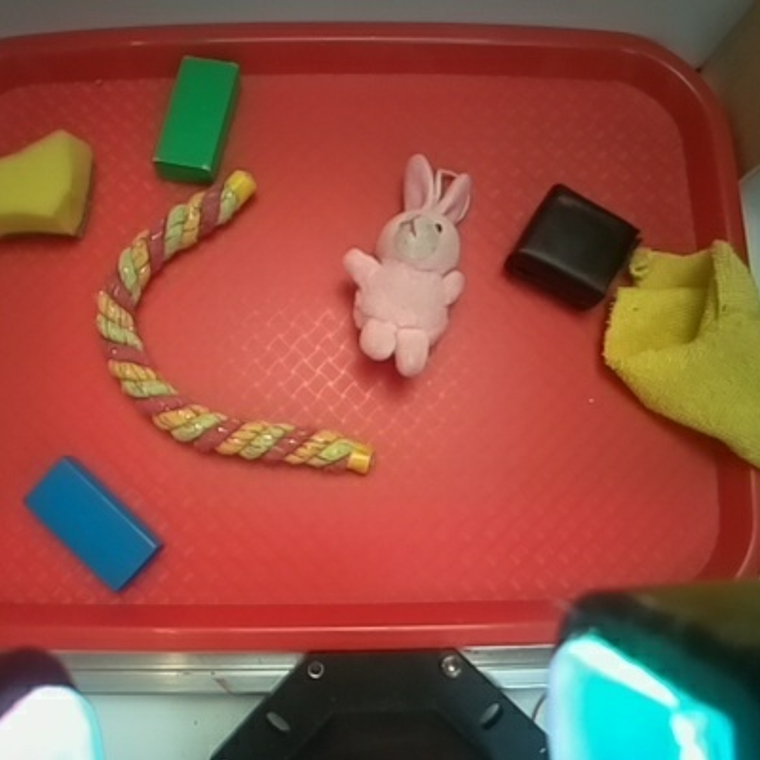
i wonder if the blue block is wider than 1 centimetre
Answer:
Yes
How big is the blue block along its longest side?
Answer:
5.9 centimetres
